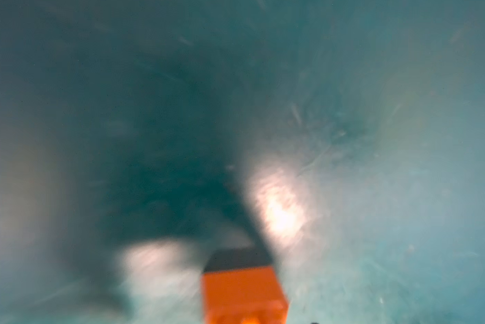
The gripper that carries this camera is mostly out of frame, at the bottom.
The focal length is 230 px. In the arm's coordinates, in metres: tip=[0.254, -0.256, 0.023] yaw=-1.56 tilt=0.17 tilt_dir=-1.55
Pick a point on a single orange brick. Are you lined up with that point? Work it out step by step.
Single orange brick: at (244, 317)
Where the gripper would land: (218, 322)
Offset right in the image ≈ 0.008 m
Offset up in the image ≈ 0.010 m
Image right, in the arm's axes = (cos(yaw), sin(yaw)) = (cos(-1.56), sin(-1.56)) = (0.011, -1.000)
Image up, in the arm's axes = (-sin(yaw), cos(yaw)) = (1.000, 0.011)
Move = offset right × image right + offset up × image up = 0.008 × (0.011, -1.000) + 0.010 × (1.000, 0.011) = (0.010, -0.008) m
Goal = tip + move = (0.254, -0.256) + (0.010, -0.008) = (0.264, -0.264) m
Distance to move = √(0.010² + (-0.008)²) = 0.013 m
Lined up (within 0.02 m)? 0.013 < 0.02, so yes
